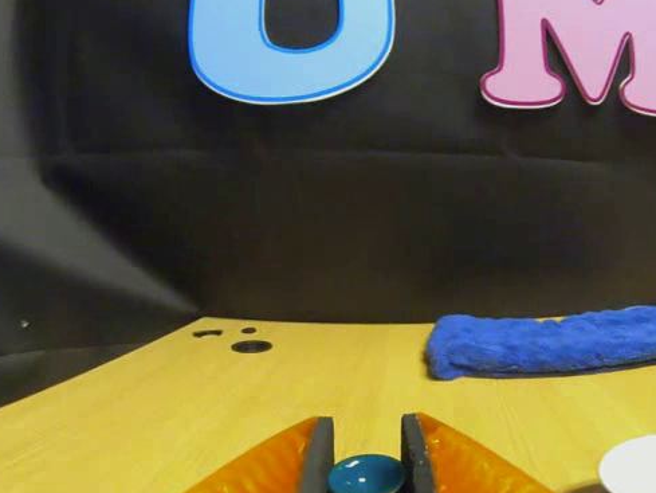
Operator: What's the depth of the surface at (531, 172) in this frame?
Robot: 54.5 cm
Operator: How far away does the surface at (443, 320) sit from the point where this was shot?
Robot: 59.2 cm
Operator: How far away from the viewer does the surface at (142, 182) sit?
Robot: 61.2 cm
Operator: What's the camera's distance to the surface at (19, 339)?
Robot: 55.4 cm
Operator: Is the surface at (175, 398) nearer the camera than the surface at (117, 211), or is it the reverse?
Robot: The surface at (175, 398)
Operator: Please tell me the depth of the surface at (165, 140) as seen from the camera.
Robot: 58.5 cm
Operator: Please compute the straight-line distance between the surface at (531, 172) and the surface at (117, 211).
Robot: 63.5 cm
